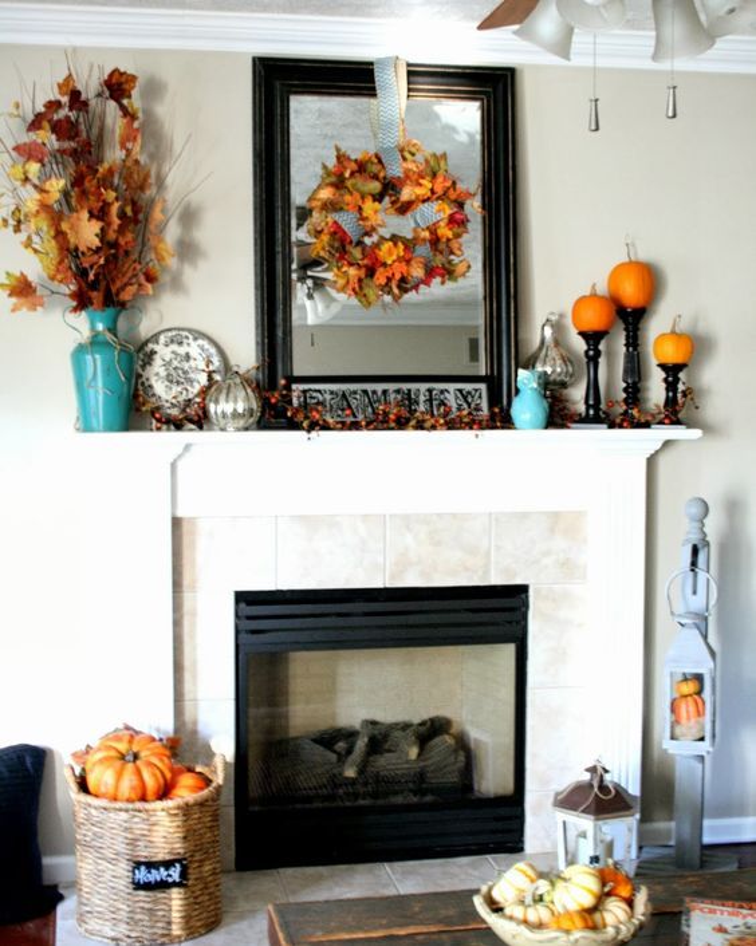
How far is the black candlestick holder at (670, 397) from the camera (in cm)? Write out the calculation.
Endpoints: (672, 363), (672, 425)
Real size ≈ 18.5 cm
Size in the image = 425 - 363 = 62 px
Focal length ≈ 1330 px
Depth = focal length · real size / size in the image = 1330 · 18.5 / 62 = 396.9 cm
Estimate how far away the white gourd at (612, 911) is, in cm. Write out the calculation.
Endpoints: (591, 914), (632, 914)
Real size ≈ 6.8 cm
Size in the image = 632 - 591 = 41 px
Depth = focal length · real size / size in the image = 1330 · 6.8 / 41 = 220.6 cm
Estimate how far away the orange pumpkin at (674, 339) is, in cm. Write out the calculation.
Endpoints: (677, 316), (677, 365)
Real size ≈ 14.6 cm
Size in the image = 365 - 316 = 49 px
Depth = focal length · real size / size in the image = 1330 · 14.6 / 49 = 396.3 cm
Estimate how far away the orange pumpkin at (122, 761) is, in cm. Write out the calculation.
Endpoints: (82, 766), (174, 766)
Real size ≈ 24.0 cm
Size in the image = 174 - 82 = 92 px
Depth = focal length · real size / size in the image = 1330 · 24.0 / 92 = 347.0 cm
